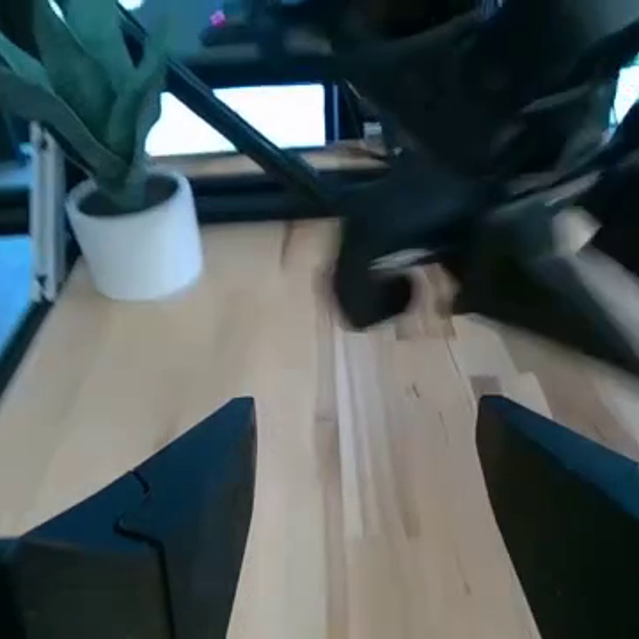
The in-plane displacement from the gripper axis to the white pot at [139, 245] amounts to 15.3 centimeters left and 4.6 centimeters down.
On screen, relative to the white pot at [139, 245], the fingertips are lower.
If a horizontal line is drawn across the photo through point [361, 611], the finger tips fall above it.
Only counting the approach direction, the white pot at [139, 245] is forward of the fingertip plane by 33.9 centimeters.
